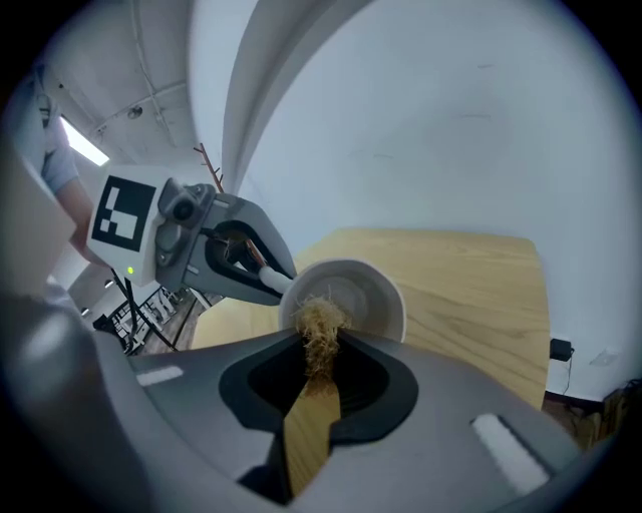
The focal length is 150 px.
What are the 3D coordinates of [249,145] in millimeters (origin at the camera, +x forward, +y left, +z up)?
(827, 488, 713)

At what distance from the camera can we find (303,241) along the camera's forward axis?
41.29 inches

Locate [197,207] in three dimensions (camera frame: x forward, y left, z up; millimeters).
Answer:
(108, 110, 39)

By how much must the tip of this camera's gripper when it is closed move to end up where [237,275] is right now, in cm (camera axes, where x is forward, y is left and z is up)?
(2.5, 7.4, 3.2)

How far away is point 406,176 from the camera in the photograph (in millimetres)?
324

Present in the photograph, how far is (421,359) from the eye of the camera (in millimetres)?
56

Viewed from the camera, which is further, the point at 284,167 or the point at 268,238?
the point at 284,167

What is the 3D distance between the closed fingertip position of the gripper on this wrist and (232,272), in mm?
90

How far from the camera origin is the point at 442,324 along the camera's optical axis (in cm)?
14.5

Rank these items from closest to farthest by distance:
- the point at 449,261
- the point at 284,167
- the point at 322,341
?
the point at 322,341
the point at 449,261
the point at 284,167

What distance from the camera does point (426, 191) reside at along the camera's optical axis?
30.7 centimetres

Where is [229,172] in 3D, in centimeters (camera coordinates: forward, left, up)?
(132.1, 96.9, 83.0)

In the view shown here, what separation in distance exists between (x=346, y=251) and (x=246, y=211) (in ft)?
1.030

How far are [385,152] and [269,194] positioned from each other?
91.1 cm

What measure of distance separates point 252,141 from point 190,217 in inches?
39.02

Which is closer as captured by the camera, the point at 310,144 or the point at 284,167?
the point at 310,144

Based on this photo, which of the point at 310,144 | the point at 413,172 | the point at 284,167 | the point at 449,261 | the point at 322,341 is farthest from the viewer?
the point at 284,167

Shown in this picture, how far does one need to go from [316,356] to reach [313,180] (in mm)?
629

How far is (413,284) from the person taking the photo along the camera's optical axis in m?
0.221

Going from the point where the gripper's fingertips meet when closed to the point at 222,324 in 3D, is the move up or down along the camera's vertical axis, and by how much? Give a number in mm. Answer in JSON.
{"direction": "down", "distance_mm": 132}

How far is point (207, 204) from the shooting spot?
0.115 m

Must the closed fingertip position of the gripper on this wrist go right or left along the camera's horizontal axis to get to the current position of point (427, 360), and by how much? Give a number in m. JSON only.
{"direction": "right", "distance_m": 0.057}

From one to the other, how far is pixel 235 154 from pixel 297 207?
0.810m

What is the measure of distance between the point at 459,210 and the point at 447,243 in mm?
89

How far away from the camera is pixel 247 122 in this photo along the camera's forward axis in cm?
67.3

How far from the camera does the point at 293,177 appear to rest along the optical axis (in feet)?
2.276

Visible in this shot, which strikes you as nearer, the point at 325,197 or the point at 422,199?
the point at 422,199
